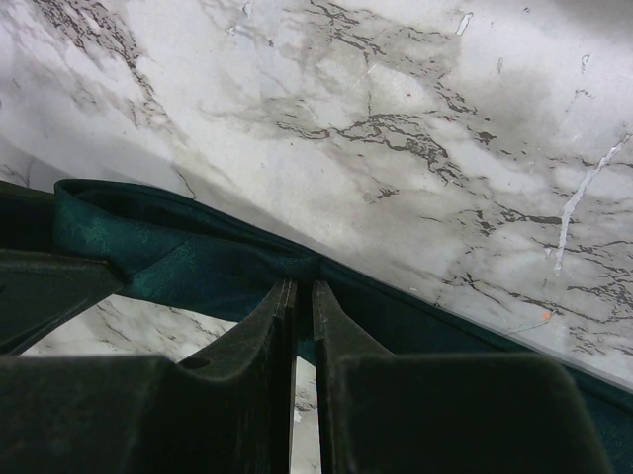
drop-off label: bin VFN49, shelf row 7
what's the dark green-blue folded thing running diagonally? a piece of fabric
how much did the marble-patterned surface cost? can't tell from the photo
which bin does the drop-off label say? VFN49
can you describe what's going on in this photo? a dark gripper is reaching in from the bottom of the view and seems to be pinching a strip of dark teal fabric. the fabric is folded over on the left and runs diagonally across a white surface with grey marble-like veins. another dark pointed shape pokes in from the left edge.
How far laterally do the gripper fingers have to travel to be aligned with the flat fabric seen at x=198, y=267? left: 3.9 centimetres
